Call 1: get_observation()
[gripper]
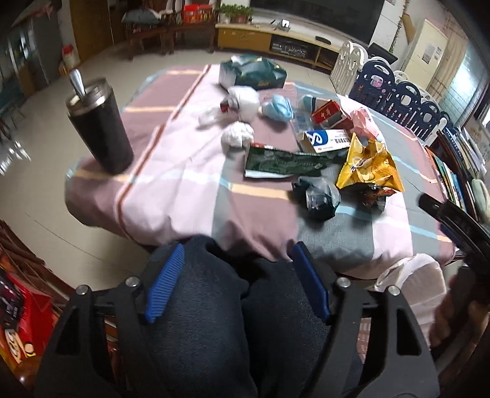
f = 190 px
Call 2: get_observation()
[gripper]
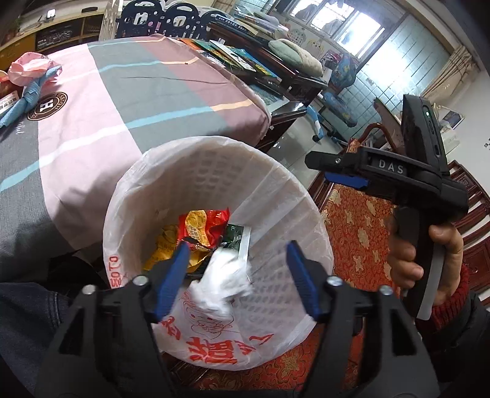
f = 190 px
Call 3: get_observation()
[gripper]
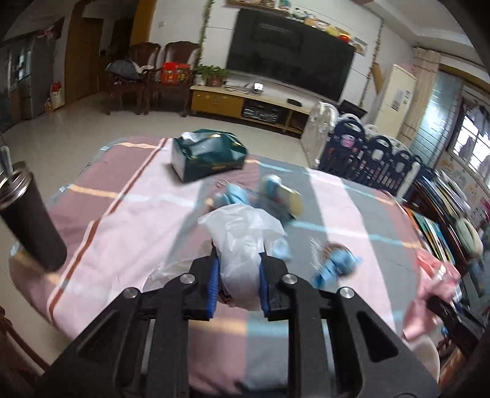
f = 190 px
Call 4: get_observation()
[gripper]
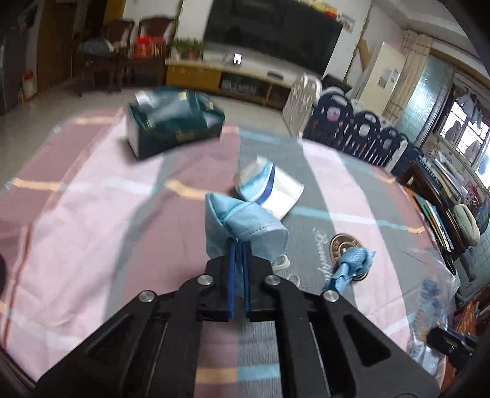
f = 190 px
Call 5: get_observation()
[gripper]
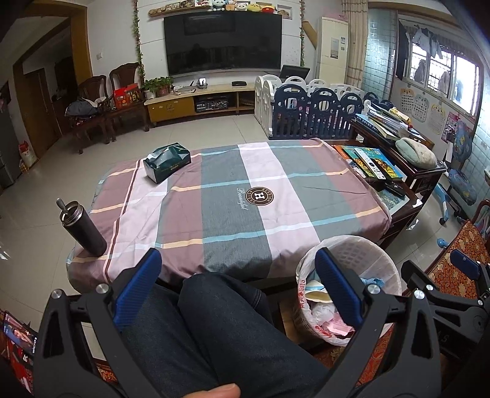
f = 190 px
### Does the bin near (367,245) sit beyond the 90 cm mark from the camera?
No.

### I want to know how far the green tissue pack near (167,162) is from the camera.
Roughly 60.9 cm.

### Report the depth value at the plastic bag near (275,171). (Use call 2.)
Roughly 28.4 cm.

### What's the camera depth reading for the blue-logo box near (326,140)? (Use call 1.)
Roughly 28.9 cm.

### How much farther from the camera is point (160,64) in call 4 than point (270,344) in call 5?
136.3 cm.

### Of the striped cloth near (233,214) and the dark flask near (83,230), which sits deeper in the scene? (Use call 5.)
The striped cloth.

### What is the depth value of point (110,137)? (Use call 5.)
Roughly 216.2 cm.

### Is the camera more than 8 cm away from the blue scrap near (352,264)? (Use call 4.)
Yes.

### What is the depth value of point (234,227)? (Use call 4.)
Roughly 11.4 cm.

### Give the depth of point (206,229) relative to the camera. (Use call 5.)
Roughly 46.8 cm.

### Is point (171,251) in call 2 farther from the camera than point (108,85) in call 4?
No.

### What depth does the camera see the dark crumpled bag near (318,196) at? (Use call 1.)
Roughly 24.1 cm.

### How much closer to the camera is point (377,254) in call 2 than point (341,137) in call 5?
140.7 cm.

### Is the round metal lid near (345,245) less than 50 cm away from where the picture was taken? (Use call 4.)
Yes.

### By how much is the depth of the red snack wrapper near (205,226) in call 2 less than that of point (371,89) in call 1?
84.8 cm.

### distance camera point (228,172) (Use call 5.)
Roughly 64.5 cm.

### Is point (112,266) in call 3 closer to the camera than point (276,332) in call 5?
Yes.

